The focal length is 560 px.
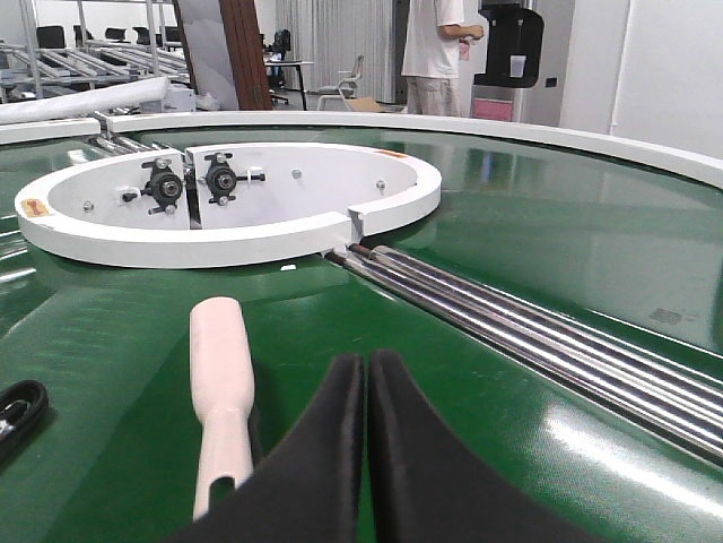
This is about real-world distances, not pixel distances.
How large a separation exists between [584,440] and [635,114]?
3.420 meters

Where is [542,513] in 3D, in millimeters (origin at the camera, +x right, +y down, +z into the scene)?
(20, 30, 64)

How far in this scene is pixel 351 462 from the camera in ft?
0.274

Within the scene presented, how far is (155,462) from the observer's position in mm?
353

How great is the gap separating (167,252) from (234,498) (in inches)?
23.11

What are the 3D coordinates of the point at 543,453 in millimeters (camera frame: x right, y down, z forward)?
(116, 129, 362)

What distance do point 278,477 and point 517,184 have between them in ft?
3.314

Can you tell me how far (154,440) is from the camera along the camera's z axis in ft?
1.219

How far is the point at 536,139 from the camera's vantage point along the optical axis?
1420mm

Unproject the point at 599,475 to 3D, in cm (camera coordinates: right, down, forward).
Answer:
(14.3, 13.6, 34.2)

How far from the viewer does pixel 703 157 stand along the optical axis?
3.564 feet

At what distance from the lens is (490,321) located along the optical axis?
530 millimetres

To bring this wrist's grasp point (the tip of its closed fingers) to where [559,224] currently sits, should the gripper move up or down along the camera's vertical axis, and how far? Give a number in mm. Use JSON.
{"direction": "up", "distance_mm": 70}

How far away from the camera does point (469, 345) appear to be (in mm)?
486

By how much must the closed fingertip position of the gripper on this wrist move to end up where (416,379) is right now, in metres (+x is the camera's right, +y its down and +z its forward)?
(0.041, 0.070, 0.318)

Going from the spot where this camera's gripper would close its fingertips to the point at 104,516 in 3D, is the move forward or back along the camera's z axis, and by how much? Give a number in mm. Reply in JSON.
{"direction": "forward", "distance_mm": 193}

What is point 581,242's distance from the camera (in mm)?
740

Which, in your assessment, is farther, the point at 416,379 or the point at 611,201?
the point at 611,201

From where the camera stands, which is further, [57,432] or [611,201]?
[611,201]

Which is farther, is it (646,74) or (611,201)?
(646,74)

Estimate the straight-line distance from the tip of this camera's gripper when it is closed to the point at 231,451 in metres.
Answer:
0.156

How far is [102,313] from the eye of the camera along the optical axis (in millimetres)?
535

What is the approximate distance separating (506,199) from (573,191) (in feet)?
0.444

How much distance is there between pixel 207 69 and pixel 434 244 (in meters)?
1.804

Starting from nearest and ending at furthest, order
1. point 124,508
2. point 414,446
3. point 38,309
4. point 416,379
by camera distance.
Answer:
point 414,446, point 124,508, point 416,379, point 38,309

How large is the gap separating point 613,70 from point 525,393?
344.3 cm

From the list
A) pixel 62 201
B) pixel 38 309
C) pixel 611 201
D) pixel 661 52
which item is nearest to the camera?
pixel 38 309
